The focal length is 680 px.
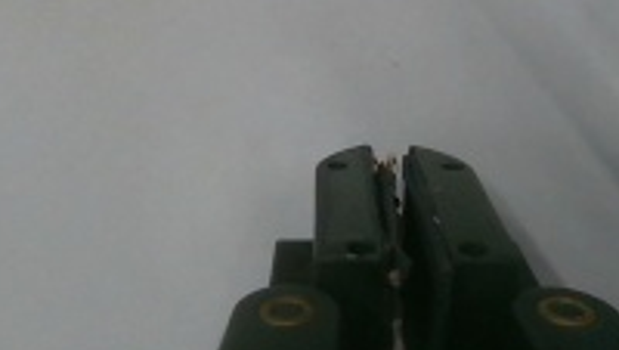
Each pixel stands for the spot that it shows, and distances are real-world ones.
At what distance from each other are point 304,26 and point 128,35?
0.117 feet

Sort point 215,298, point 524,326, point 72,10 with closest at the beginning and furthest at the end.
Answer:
point 524,326
point 215,298
point 72,10

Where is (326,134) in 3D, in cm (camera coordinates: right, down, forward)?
(0.3, -0.7, 12.3)

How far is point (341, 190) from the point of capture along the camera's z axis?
0.09 m

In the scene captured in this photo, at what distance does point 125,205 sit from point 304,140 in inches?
1.37

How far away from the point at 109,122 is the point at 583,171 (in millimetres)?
87

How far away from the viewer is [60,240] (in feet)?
0.40

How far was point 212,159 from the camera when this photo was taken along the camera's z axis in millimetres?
124

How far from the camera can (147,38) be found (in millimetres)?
135

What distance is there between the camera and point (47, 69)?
0.14 metres

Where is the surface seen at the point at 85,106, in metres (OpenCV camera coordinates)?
(-0.043, -0.013, 0.131)

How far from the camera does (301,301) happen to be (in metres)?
0.07

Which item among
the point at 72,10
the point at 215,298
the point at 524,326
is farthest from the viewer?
the point at 72,10

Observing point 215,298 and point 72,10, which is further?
point 72,10

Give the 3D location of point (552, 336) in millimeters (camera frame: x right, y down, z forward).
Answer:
(24, 16, 65)

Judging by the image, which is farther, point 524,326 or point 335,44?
point 335,44

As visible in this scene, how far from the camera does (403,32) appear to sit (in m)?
0.13

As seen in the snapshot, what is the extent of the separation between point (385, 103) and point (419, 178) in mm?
35

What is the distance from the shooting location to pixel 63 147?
129 millimetres

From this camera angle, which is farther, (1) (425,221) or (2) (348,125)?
(2) (348,125)

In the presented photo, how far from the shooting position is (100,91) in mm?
132

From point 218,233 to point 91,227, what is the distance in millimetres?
24
